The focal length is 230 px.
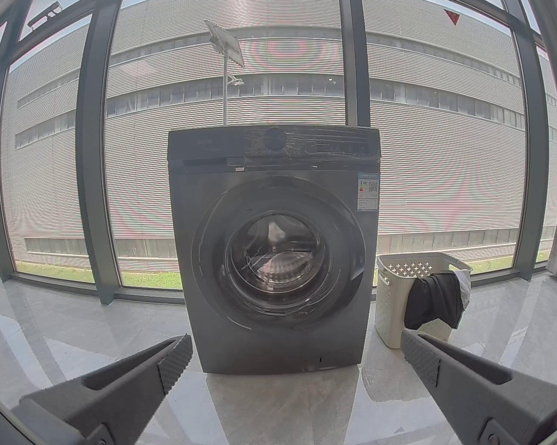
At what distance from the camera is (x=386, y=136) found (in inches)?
42.10

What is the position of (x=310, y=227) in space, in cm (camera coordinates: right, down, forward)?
(8.9, 1.5, 61.9)

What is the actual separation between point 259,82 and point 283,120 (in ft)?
0.792

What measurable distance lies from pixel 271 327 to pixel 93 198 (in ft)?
4.032

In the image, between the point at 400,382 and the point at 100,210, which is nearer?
the point at 400,382

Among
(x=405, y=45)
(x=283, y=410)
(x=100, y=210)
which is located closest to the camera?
(x=283, y=410)

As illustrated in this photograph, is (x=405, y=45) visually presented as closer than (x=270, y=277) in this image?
No

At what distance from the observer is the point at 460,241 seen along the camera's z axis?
3.873ft

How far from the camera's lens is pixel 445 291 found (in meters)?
0.663

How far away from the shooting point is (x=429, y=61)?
962 mm

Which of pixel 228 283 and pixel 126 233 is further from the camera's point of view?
pixel 126 233

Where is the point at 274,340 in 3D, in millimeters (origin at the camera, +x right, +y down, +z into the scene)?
(-15, 386, 685)

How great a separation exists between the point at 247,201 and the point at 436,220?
3.824ft

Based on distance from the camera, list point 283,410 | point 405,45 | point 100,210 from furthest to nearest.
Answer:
point 100,210 → point 405,45 → point 283,410

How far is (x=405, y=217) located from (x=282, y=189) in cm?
90.5

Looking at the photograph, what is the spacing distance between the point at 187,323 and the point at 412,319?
1.029 m

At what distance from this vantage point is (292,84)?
40.93 inches

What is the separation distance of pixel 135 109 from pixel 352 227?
1.319m

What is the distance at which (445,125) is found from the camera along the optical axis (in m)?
1.042

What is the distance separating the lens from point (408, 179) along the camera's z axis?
111.3cm

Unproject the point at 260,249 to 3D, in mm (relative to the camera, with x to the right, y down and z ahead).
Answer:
(-52, 76, 634)

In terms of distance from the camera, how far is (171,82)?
105.1cm

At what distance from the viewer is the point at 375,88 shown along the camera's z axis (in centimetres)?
101.4
